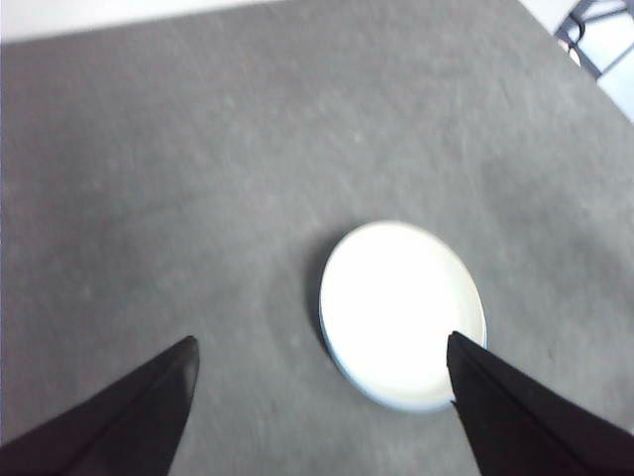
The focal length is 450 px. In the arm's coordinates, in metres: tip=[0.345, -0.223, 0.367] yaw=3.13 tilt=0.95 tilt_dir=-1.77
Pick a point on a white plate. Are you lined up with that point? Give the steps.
White plate: pixel (401, 312)
Where the gripper would land if it went straight down: (232, 471)
Error right in the picture ≈ 0.175 m
Error up in the picture ≈ 0.165 m
Picture right, in the arm's axes = (cos(yaw), sin(yaw)) = (cos(3.13), sin(3.13)) = (-1.000, 0.012)
Picture up, in the arm's axes = (-sin(yaw), cos(yaw)) = (-0.012, -1.000)
Move = error right × picture right + error up × picture up = 0.175 × (-1.000, 0.012) + 0.165 × (-0.012, -1.000) = (-0.177, -0.163) m
New position = tip + move = (0.345, -0.223) + (-0.177, -0.163) = (0.168, -0.386) m
Length of the move = √((-0.177)² + (-0.163)²) = 0.241 m
Lined up (within 0.02 m)? 0.241 ≥ 0.02, so no
